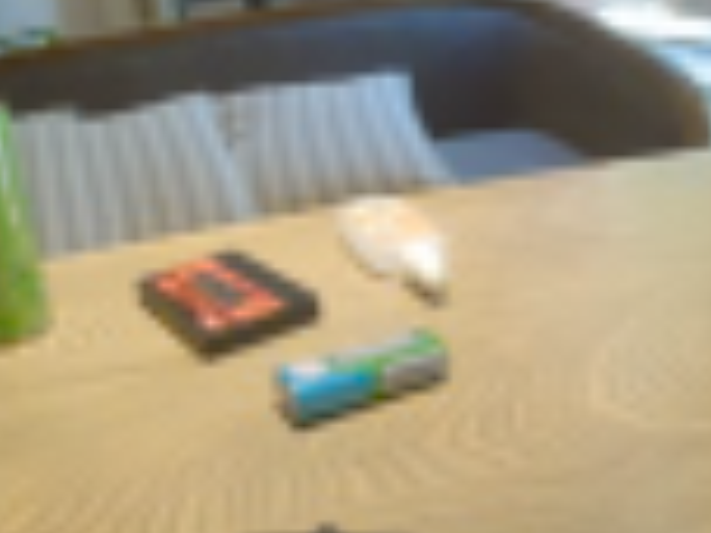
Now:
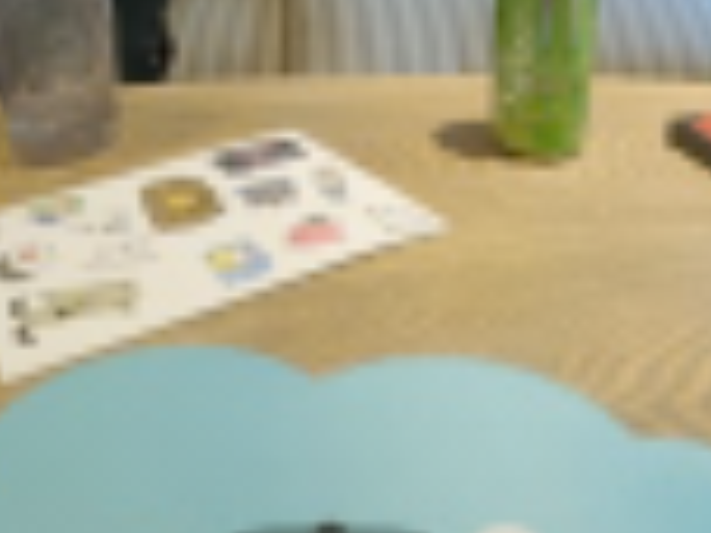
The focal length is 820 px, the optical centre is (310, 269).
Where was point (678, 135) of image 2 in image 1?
[145, 295]
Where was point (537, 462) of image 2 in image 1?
out of view
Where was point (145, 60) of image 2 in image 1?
out of view
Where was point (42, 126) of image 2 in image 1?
out of view
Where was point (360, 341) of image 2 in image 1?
out of view
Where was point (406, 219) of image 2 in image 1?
out of view
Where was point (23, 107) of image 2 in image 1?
out of view
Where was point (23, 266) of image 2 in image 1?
out of view
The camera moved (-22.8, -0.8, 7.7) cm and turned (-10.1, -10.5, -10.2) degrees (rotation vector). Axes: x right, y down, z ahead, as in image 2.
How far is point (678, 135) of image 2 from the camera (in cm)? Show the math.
Same point in image 1: (145, 295)
Lens distortion: too large to triangulate
Estimated depth ≈ 46.1 cm
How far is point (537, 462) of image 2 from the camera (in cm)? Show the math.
Same point in image 1: out of view, so can't triangulate
Estimated depth ≈ 24.9 cm
